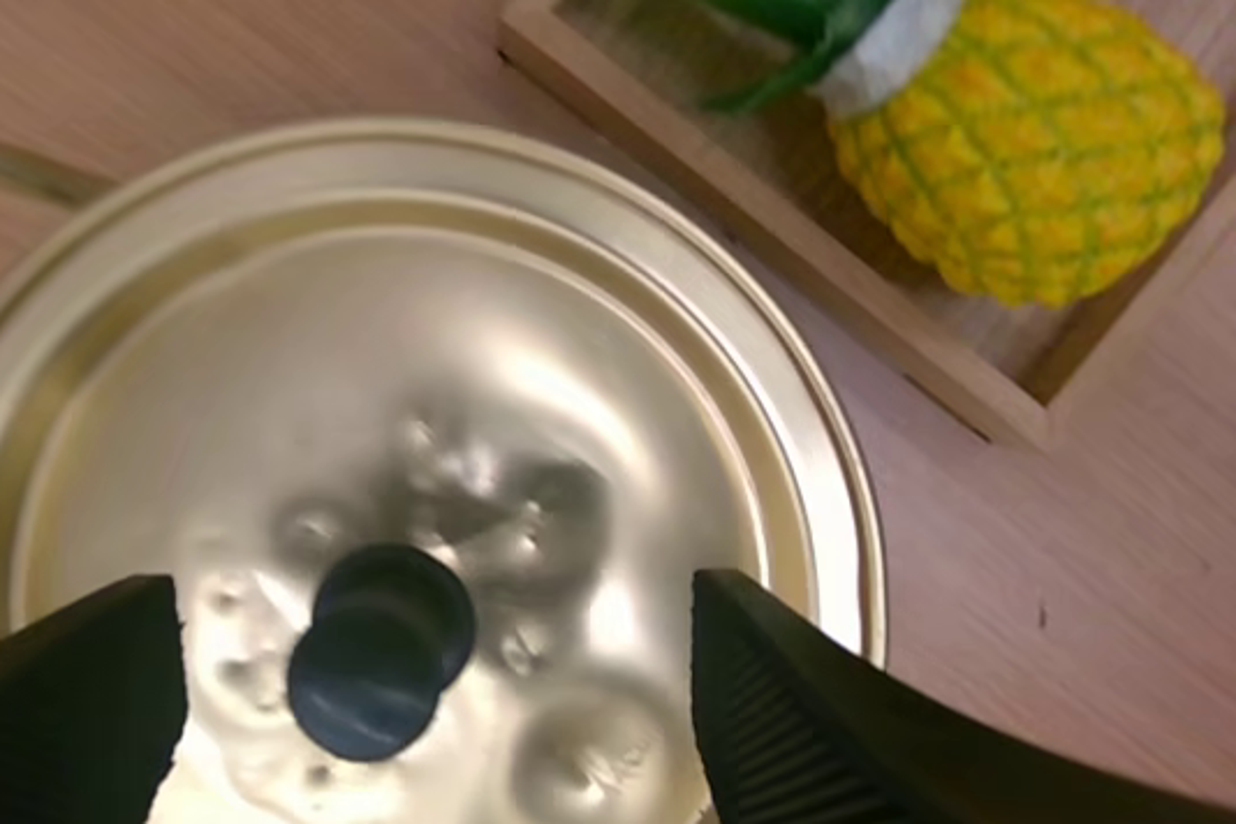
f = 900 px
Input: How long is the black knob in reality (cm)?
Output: 3.3 centimetres
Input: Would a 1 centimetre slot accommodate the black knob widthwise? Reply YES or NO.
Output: NO
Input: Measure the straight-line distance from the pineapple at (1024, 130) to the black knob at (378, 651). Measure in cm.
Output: 14.1 centimetres
